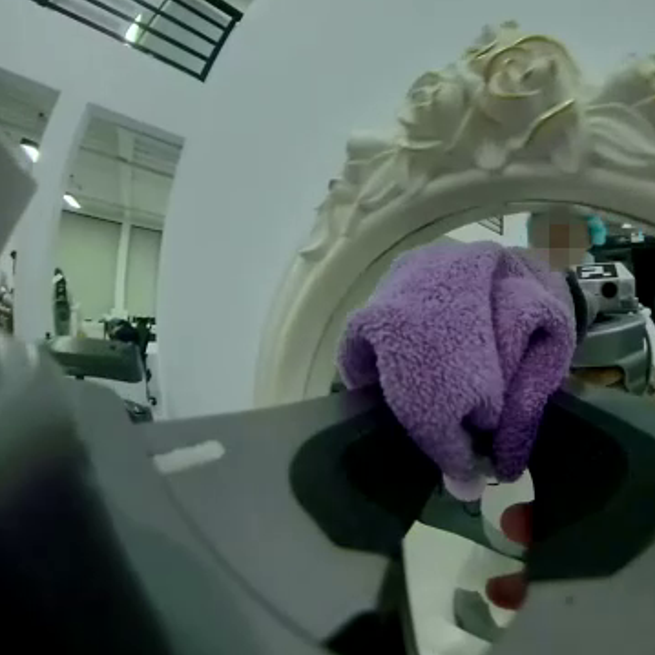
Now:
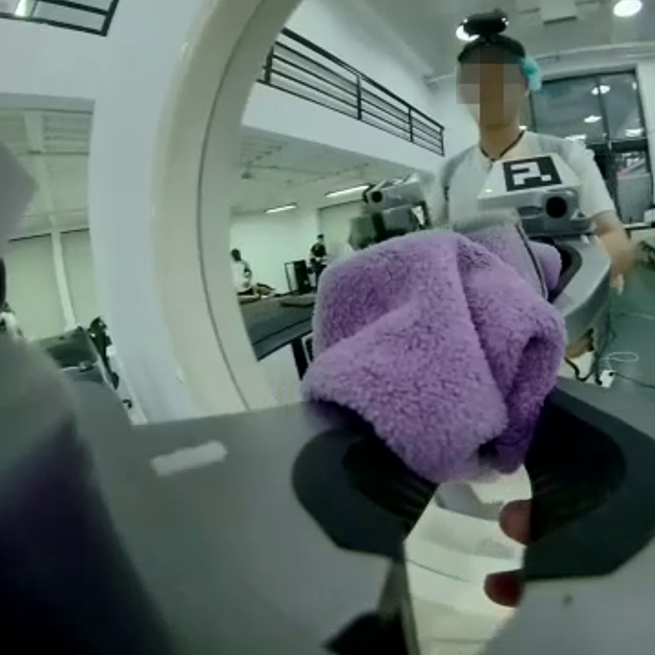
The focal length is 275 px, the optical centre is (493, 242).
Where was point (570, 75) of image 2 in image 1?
hidden
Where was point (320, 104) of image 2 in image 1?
hidden
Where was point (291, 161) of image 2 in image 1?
hidden
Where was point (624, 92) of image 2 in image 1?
out of view
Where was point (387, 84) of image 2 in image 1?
hidden
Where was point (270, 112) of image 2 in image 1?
hidden
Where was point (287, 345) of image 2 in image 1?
hidden
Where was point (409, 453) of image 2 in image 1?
on the gripper
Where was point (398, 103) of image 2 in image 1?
hidden
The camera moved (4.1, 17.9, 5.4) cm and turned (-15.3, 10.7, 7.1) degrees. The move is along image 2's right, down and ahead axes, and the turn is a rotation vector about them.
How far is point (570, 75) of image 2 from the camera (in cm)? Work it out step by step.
Same point in image 1: hidden, so can't triangulate
Depth by eye ~ 562.3 cm
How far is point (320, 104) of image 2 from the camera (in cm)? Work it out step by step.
Same point in image 1: hidden, so can't triangulate
Depth by eye ~ 272.1 cm
